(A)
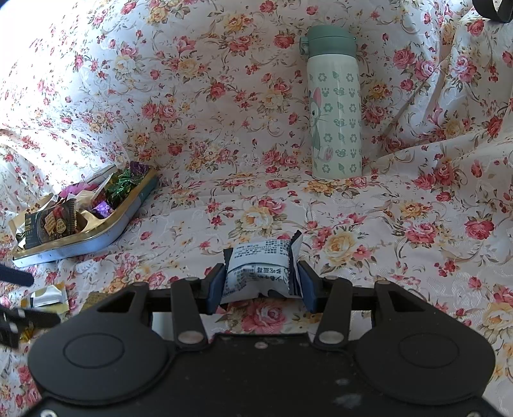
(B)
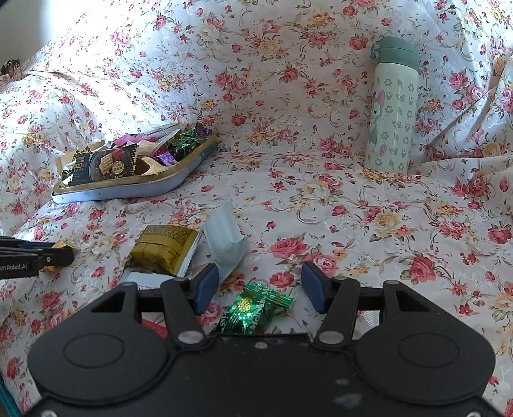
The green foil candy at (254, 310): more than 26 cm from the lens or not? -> No
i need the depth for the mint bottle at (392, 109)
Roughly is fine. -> 25 cm
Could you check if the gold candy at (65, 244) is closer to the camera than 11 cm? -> No
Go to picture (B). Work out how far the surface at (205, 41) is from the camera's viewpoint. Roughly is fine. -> 28 cm
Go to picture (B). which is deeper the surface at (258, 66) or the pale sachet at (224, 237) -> The surface at (258, 66)
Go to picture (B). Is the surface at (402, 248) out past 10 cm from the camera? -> Yes
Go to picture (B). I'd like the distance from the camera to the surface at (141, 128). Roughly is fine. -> 45 cm
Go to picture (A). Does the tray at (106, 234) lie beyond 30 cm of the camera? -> No
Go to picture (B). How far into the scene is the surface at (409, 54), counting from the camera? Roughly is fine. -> 21 cm
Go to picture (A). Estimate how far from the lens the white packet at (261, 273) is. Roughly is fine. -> 12 cm
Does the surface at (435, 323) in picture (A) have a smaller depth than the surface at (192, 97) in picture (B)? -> Yes
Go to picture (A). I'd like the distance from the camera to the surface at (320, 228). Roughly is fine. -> 20 cm
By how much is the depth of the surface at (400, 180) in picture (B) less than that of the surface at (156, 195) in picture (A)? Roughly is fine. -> 9 cm
